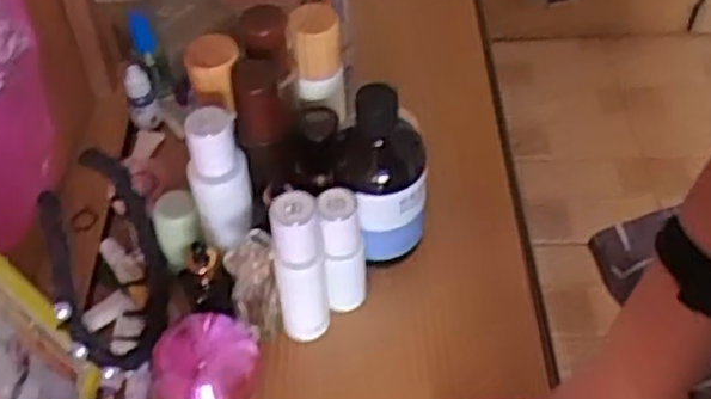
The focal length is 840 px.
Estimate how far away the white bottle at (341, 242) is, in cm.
61.8
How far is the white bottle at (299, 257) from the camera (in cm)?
59.0
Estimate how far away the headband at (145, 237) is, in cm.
58.9
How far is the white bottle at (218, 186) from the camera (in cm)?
60.7
